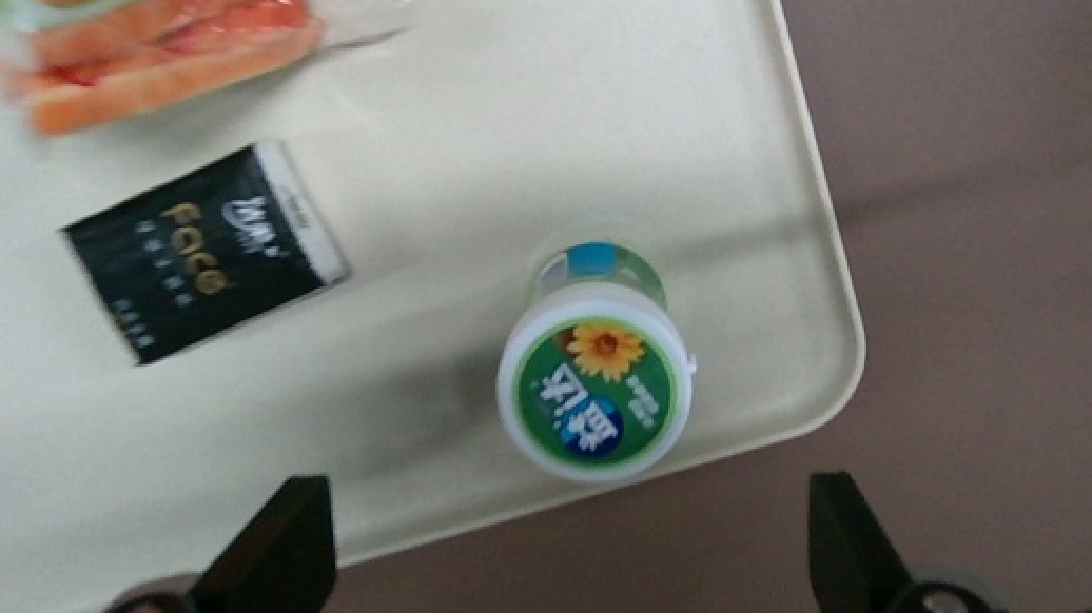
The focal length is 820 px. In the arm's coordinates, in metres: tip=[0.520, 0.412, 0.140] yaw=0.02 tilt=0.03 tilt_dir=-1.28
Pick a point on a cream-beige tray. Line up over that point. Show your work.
Cream-beige tray: pixel (578, 15)
Going straight down, the gripper lands at: (593, 357)
Gap right in the image ≈ -0.006 m
Gap up in the image ≈ 0.099 m
Image right, in the arm's axes = (cos(yaw), sin(yaw)) = (cos(0.02), sin(0.02)) = (1.000, 0.020)
Image up, in the arm's axes = (-sin(yaw), cos(yaw)) = (-0.020, 1.000)
Move = gap right × image right + gap up × image up = -0.006 × (1.000, 0.020) + 0.099 × (-0.020, 1.000) = (-0.008, 0.099) m
New position = tip + move = (0.520, 0.412) + (-0.008, 0.099) = (0.512, 0.511) m
Distance to move = √((-0.008)² + 0.099²) = 0.099 m
Lined up to begin with (within 0.02 m)? 0.099 ≥ 0.02, so no
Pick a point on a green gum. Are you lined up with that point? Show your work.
Green gum: pixel (593, 380)
Going straight down, the gripper lands at: (593, 357)
Gap right in the image ≈ 0.000 m
Gap up in the image ≈ -0.006 m
Image right, in the arm's axes = (cos(yaw), sin(yaw)) = (cos(0.02), sin(0.02)) = (1.000, 0.020)
Image up, in the arm's axes = (-sin(yaw), cos(yaw)) = (-0.020, 1.000)
Move = gap right × image right + gap up × image up = 0.000 × (1.000, 0.020) + (-0.006) × (-0.020, 1.000) = (0.000, -0.006) m
New position = tip + move = (0.520, 0.412) + (0.000, -0.006) = (0.520, 0.406) m
Distance to move = √(0.000² + (-0.006)²) = 0.006 m
Lined up (within 0.02 m)? 0.006 < 0.02, so yes
